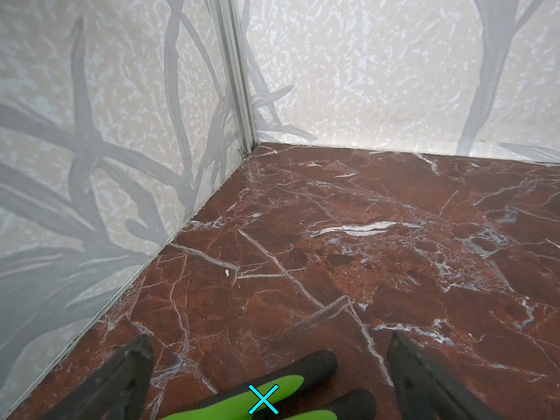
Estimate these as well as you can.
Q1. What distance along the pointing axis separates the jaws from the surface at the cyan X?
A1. about 1.0 inches

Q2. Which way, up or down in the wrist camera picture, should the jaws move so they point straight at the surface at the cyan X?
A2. down

